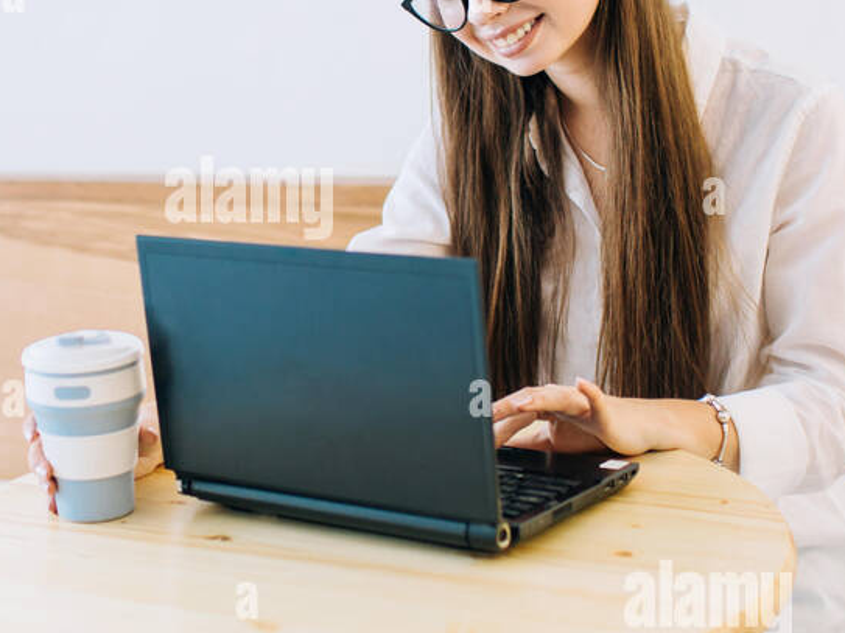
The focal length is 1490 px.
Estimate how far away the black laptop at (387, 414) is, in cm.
105.8
